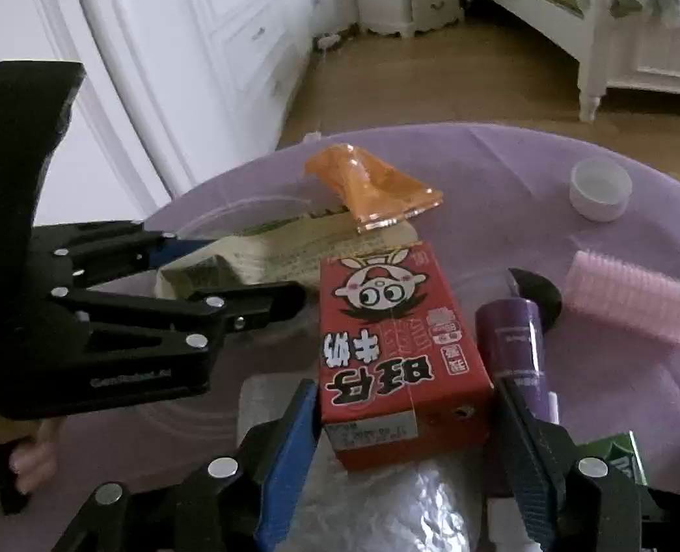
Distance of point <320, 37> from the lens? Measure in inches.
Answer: 83.3 in.
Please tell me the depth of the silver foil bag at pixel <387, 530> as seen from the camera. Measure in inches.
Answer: 4.0 in.
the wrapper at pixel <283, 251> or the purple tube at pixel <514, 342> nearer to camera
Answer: The purple tube.
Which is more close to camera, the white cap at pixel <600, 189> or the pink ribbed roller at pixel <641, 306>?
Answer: The pink ribbed roller.
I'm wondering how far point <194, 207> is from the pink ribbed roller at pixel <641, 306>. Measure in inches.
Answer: 10.7 in.
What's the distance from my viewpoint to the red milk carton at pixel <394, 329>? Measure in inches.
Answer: 5.0 in.
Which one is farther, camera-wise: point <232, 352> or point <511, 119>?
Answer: Point <511, 119>.
